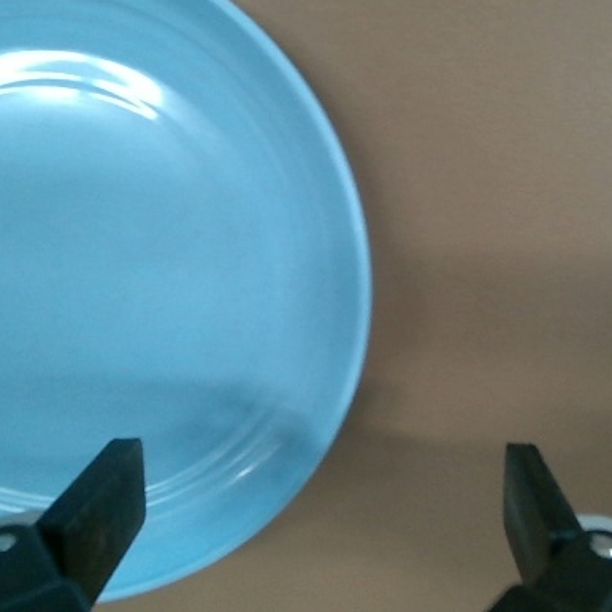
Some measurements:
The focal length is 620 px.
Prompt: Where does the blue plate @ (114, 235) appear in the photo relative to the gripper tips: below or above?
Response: above

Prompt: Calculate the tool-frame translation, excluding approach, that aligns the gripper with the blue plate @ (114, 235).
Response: 6.8 centimeters left, 5.6 centimeters up

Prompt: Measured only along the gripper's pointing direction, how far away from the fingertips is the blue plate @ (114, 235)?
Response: 3.2 centimeters

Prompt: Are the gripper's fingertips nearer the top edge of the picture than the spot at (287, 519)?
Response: yes

